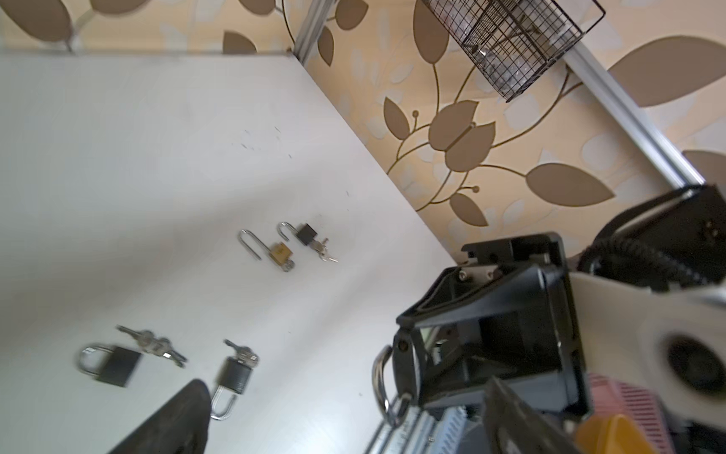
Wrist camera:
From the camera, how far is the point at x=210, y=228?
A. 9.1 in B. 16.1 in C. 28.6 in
B
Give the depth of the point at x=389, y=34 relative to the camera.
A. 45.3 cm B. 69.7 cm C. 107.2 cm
B
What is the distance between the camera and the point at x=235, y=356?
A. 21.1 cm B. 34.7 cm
B
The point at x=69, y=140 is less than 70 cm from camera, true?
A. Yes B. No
A
